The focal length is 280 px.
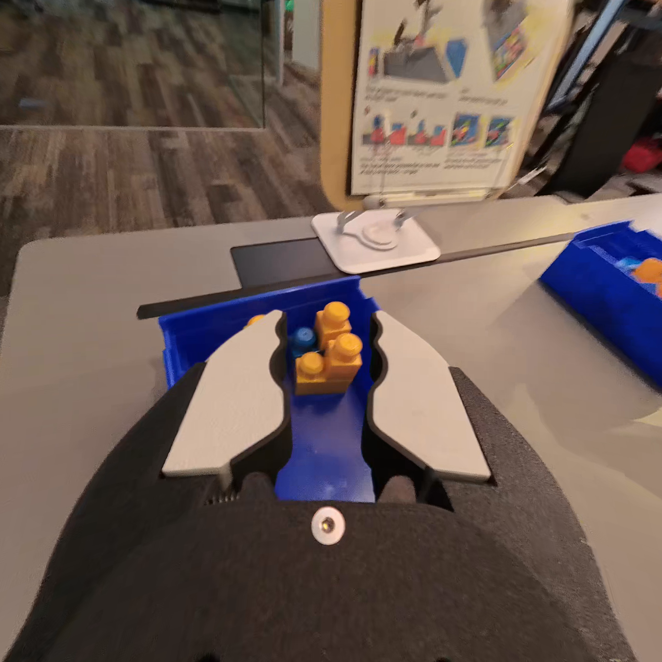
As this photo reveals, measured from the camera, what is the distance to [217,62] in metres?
3.21

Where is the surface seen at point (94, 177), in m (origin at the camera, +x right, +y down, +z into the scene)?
(-1.401, -0.907, 1.643)

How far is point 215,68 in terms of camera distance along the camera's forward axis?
3109mm

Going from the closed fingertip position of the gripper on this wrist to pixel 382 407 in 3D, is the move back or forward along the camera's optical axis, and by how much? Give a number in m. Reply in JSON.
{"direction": "back", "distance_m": 0.066}

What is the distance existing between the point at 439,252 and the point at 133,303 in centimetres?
53.3

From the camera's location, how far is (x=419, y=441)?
0.07m

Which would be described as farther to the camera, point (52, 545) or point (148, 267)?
point (148, 267)

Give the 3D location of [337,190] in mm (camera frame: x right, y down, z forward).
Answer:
(8, -175, 344)

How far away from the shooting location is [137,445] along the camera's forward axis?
6.7 centimetres

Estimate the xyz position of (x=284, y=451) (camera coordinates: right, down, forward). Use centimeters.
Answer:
(-1.2, 3.2, 7.4)

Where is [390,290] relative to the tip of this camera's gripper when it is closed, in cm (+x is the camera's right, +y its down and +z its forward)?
(10.1, -6.0, 32.6)

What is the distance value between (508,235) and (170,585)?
790 millimetres

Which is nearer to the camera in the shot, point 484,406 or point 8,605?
point 484,406

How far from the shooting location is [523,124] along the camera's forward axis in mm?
402

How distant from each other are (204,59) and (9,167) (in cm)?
276.2

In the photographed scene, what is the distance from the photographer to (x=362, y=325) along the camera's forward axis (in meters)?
0.33

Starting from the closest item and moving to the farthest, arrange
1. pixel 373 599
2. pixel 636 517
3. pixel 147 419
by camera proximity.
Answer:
pixel 373 599
pixel 147 419
pixel 636 517

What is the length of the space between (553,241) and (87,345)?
91.9 cm

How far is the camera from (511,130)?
398 mm

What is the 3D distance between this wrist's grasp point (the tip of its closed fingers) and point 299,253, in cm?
36.7

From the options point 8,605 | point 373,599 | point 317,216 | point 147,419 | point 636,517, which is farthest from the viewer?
point 317,216

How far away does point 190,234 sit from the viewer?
1.514 ft

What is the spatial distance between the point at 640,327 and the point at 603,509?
1.009 feet

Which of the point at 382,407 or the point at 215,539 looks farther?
the point at 382,407

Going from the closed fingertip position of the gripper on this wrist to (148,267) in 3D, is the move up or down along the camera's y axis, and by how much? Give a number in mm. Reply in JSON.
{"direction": "up", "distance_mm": 86}

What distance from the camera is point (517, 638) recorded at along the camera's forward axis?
0.126 feet

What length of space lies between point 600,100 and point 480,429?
1598mm
